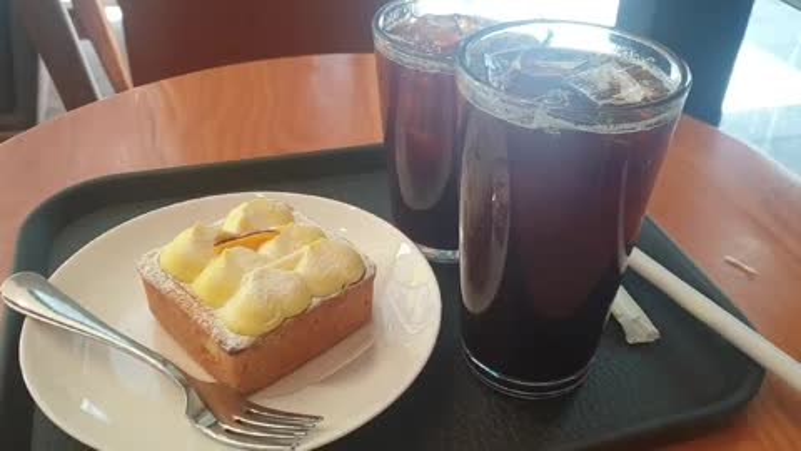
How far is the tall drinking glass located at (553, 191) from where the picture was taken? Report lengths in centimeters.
48.2 centimetres
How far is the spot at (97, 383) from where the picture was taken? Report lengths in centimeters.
51.1 centimetres
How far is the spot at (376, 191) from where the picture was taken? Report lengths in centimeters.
66.7 centimetres
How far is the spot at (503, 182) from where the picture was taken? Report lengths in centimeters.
49.2 centimetres
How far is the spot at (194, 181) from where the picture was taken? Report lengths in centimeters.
66.1 centimetres
